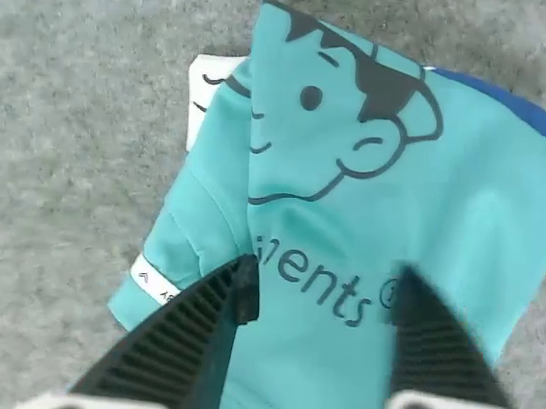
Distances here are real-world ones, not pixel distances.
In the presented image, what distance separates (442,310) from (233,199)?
0.11 meters

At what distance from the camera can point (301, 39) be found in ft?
0.58

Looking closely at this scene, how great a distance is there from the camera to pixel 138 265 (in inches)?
8.04

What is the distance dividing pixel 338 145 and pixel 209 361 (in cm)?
10.8

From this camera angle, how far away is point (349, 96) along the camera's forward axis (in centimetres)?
17.2

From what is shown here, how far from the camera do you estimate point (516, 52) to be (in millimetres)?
220

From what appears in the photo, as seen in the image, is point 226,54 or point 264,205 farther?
point 226,54

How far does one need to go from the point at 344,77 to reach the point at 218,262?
0.10 meters

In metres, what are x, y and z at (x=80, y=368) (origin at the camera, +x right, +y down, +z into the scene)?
(-0.109, 0.093, 0.254)

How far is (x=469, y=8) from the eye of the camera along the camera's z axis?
218 mm

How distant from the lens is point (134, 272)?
20.3cm

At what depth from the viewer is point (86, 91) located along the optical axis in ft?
0.75

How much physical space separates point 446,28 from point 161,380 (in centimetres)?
21.4

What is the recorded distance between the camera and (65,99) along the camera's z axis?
0.753 feet

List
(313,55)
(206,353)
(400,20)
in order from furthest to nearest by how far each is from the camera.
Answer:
(400,20) → (313,55) → (206,353)

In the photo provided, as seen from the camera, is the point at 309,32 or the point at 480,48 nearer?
the point at 309,32

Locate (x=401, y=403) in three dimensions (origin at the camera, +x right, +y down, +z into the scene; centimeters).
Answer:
(2.2, 3.4, 7.4)
